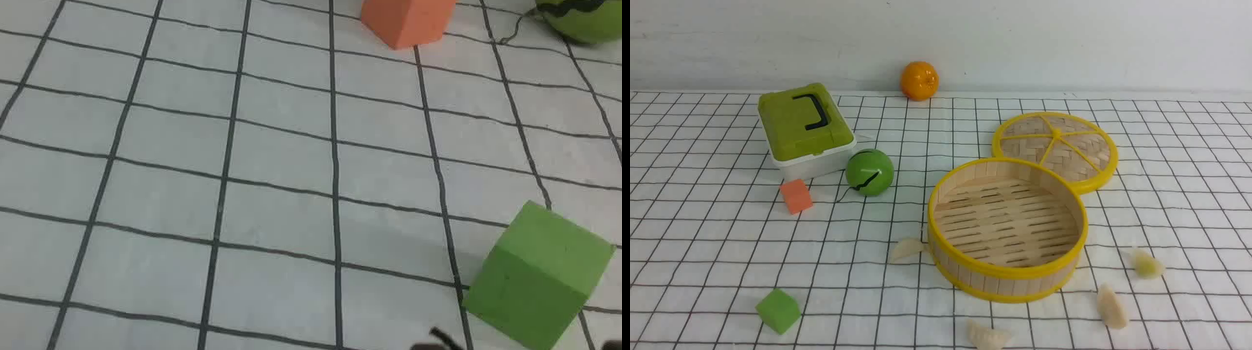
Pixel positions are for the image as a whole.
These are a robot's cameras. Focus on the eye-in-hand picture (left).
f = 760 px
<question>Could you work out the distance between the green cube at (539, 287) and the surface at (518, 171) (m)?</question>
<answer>0.106 meters.</answer>
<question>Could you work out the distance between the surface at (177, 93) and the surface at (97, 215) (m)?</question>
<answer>0.089 meters.</answer>
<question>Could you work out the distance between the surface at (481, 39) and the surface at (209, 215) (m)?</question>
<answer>0.230 meters.</answer>
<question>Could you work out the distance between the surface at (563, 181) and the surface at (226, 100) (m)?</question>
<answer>0.160 meters.</answer>
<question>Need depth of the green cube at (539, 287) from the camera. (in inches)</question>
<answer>10.6 inches.</answer>
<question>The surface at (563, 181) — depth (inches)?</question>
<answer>14.4 inches.</answer>
